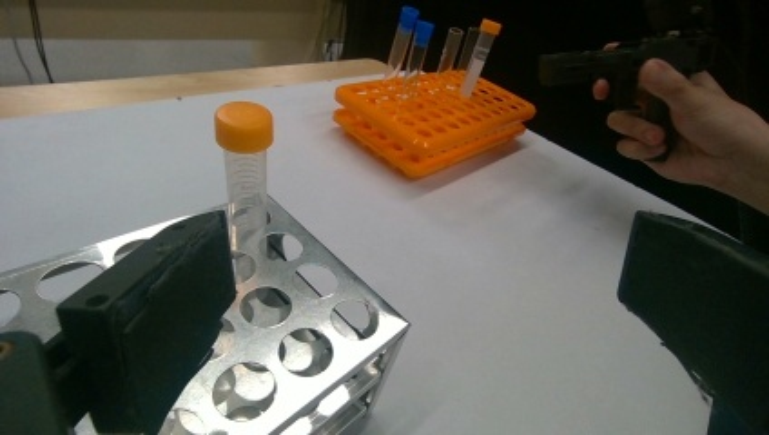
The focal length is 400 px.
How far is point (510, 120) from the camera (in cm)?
45.2
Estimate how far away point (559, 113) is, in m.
1.046
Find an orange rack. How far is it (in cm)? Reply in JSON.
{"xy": [425, 127], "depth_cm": 37.0}
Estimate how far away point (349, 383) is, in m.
0.165
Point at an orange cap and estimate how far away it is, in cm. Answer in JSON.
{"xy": [242, 118], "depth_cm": 14.3}
